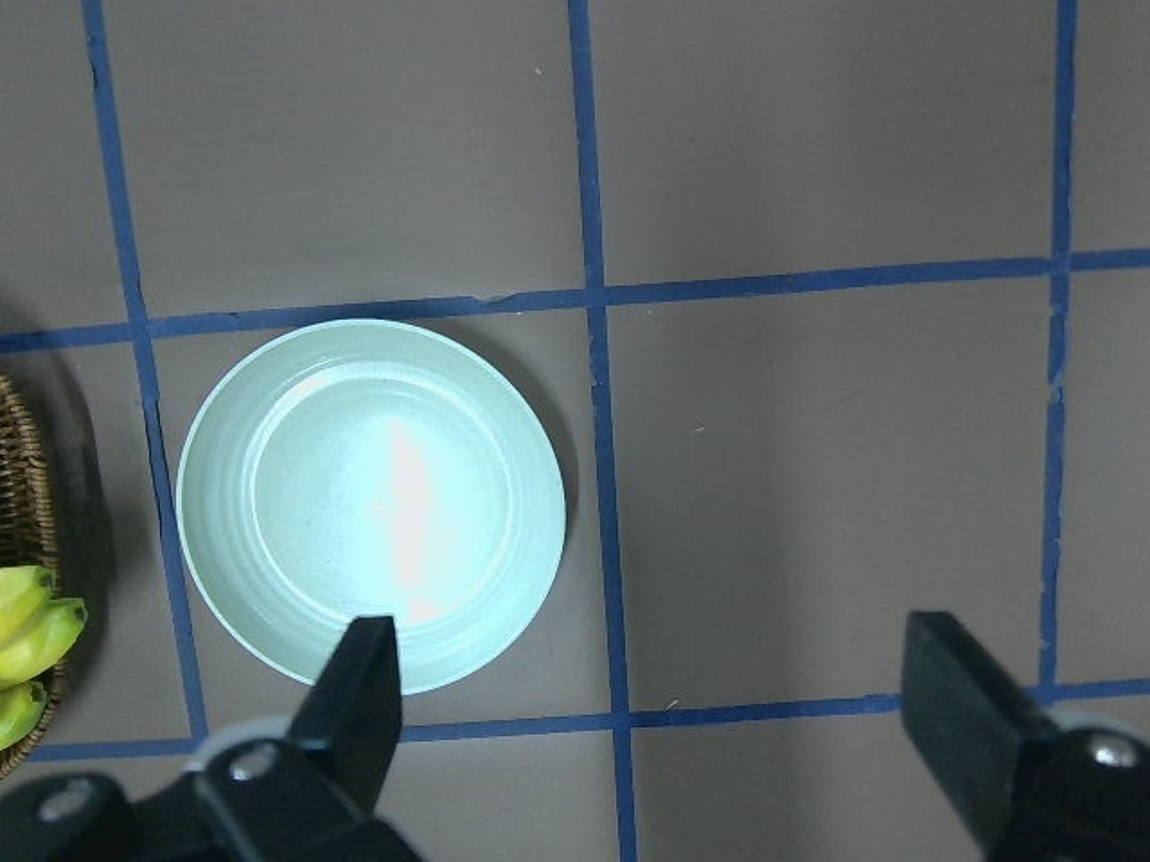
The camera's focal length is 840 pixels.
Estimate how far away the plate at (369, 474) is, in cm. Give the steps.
Real size ≈ 19.9 cm
Opposite edges: (179, 484), (565, 524)
Apparent size = √((565 − 179)² + (524 − 484)²) = 388 px
Depth = focal length × real size ÷ apparent size = 840 × 19.9 ÷ 388 = 43.1 cm
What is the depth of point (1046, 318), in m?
0.437
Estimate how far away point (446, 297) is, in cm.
43.6
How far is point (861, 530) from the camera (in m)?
0.456
